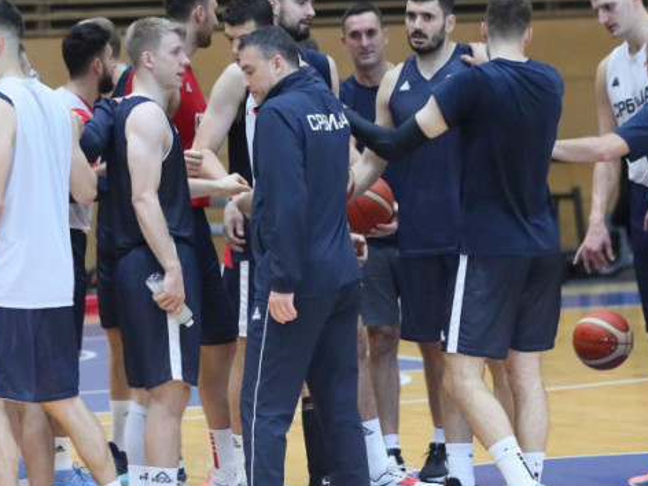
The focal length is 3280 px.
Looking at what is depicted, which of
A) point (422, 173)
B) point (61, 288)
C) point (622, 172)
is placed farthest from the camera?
point (622, 172)

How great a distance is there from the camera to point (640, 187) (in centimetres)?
1508

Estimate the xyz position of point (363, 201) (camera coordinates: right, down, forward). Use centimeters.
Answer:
(17, -18, 1446)

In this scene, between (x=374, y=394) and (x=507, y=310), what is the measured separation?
2.13m

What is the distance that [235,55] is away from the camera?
41.0 ft

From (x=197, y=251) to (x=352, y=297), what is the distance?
1.31 m

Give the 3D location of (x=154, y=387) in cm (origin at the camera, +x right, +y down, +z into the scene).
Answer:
(-66, 56, 1275)

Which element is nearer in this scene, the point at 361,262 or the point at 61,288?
the point at 61,288

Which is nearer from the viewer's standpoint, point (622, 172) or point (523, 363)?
point (523, 363)

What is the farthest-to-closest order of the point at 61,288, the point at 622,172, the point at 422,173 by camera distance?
the point at 622,172 → the point at 422,173 → the point at 61,288

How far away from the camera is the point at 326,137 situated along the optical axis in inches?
465

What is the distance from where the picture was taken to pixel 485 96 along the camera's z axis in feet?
41.3

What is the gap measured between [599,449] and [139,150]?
4.77m

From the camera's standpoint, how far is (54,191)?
39.8 ft

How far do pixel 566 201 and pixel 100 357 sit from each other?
13205 mm

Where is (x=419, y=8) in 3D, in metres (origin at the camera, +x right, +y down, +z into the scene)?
(0.41, -1.01, 14.14)

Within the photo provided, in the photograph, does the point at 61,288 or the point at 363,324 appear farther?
the point at 363,324

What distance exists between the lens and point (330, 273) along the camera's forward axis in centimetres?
1185

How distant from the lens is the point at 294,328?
38.8 feet

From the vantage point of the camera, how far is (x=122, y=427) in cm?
1584

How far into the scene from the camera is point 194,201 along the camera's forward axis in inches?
562

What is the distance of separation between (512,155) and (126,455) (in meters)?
2.96

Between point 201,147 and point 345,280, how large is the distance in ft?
6.52
